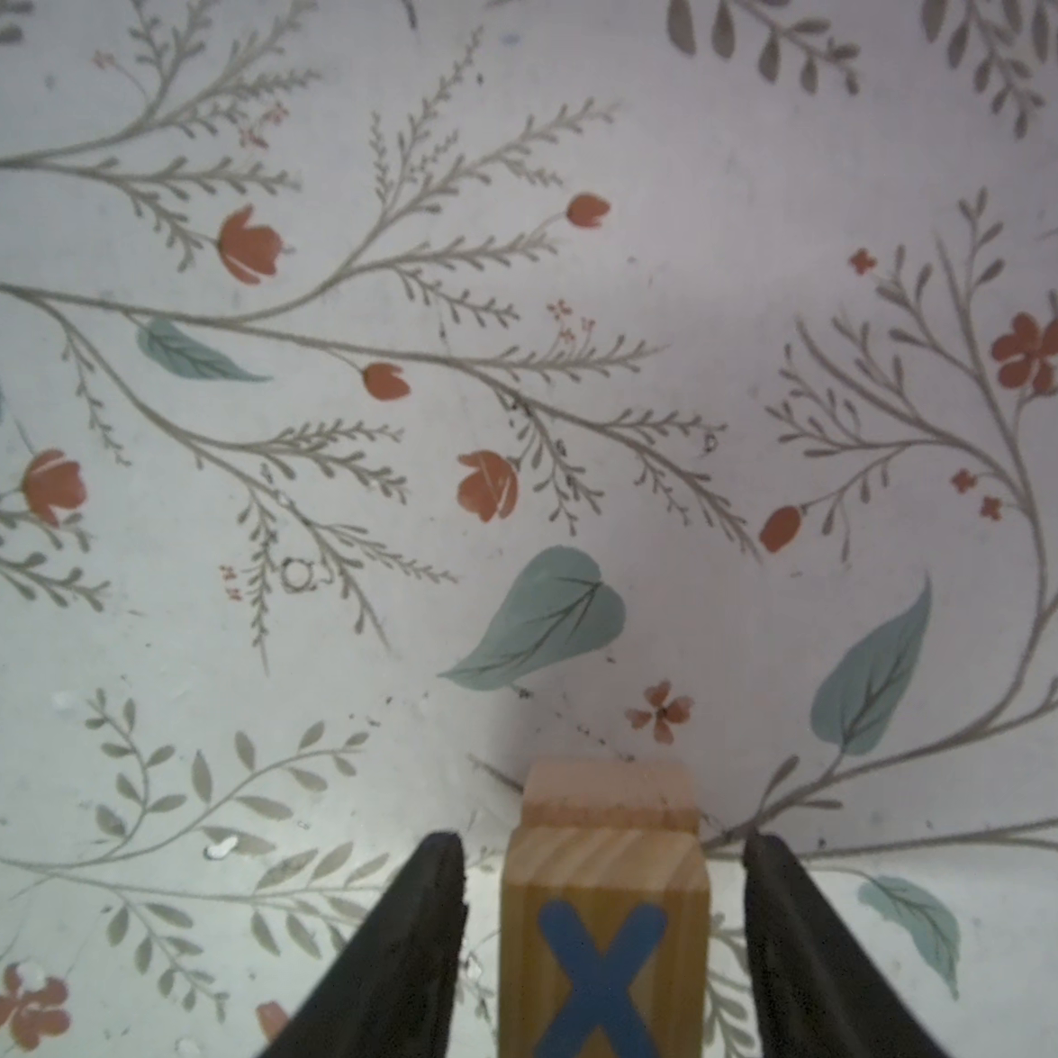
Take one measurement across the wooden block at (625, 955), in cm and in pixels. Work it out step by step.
Physical size ≈ 2.8 cm
Edge pixels: (501, 952), (706, 957)
Size in the image = √((706 − 501)² + (957 − 952)²) = 205 px
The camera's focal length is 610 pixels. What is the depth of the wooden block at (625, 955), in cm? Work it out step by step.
Depth = focal length × physical size ÷ size in the image = 610 × 2.8 ÷ 205 = 8.3 cm
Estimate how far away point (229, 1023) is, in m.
0.12
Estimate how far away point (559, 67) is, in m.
0.10
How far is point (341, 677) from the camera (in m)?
0.11
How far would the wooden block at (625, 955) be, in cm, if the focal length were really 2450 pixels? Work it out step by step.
Depth = focal length × physical size ÷ size in the image = 2450 × 2.8 ÷ 205 = 33.5 cm
